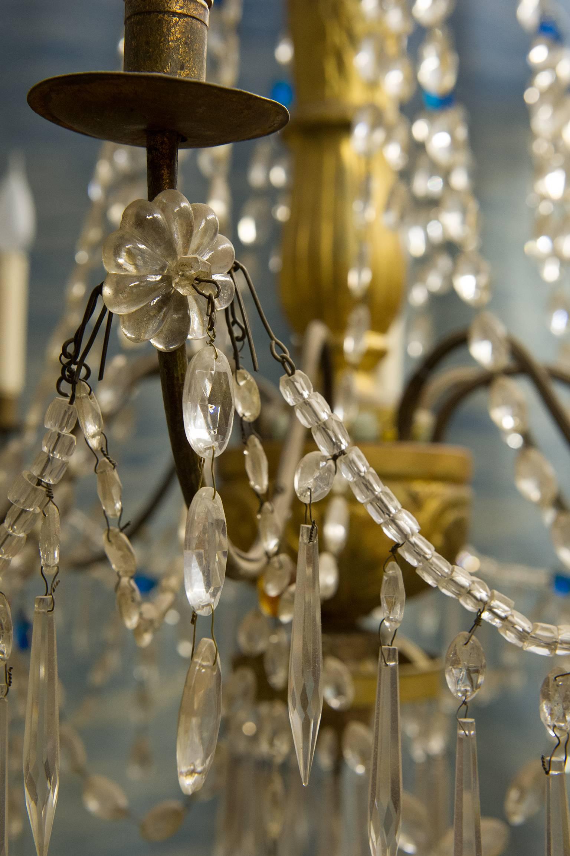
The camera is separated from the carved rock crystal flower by 15 inches.
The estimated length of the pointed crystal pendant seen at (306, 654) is 3 inches.
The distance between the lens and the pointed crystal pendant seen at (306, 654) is 16 inches.
